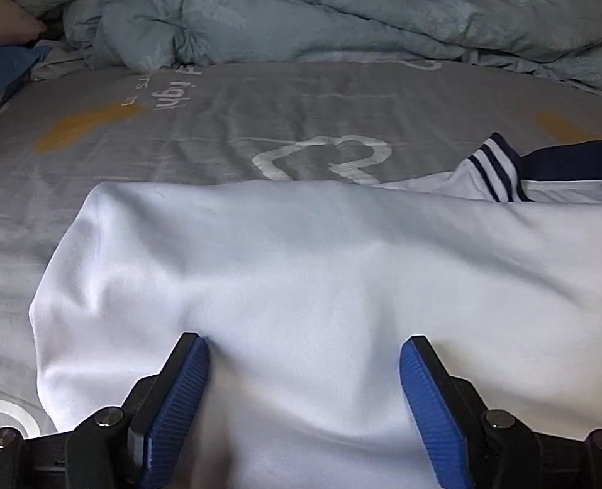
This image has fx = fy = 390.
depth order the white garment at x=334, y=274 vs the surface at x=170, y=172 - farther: The surface at x=170, y=172
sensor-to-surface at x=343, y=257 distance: 12.5 centimetres
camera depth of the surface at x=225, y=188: 15.3 centimetres
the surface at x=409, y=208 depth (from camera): 14.9 centimetres
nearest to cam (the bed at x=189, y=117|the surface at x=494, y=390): The surface at x=494, y=390
